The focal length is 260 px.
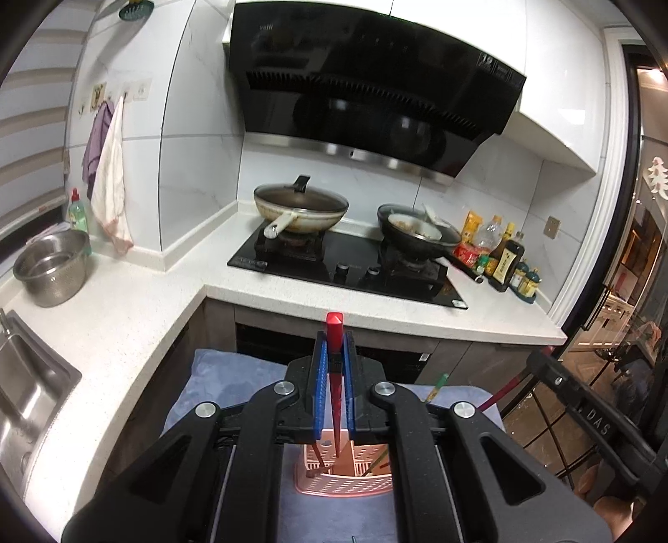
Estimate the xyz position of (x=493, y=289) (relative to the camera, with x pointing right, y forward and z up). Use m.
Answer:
(0.679, 0.946, -0.078)

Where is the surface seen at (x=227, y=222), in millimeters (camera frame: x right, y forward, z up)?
(-432, 964, 195)

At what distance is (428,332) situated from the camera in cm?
66.0

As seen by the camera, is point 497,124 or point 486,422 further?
point 497,124

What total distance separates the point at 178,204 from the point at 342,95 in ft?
2.054

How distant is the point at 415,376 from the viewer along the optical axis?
2.543 feet

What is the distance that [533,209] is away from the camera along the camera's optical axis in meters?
1.016

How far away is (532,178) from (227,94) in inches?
56.38

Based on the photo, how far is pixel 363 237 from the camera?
1.100 m

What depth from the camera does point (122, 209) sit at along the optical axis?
1.593 feet

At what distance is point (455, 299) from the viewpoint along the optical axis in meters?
0.778

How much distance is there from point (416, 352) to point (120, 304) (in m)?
0.812

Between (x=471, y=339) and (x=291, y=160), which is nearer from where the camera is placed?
(x=471, y=339)

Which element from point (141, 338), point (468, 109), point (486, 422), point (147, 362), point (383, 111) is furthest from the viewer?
point (383, 111)

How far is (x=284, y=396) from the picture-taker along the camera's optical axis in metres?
0.073

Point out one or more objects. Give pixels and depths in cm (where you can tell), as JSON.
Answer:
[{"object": "lidded cream wok", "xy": [301, 209], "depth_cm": 72.5}, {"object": "sink", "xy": [29, 389]}, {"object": "steel bowl", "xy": [52, 267]}, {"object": "black range hood", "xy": [368, 79], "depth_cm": 58.9}, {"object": "pink slotted utensil holder", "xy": [342, 480], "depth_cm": 22.4}, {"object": "black pan", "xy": [418, 234]}]

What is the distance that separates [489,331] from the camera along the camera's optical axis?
664 mm

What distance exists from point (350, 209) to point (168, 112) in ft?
2.712
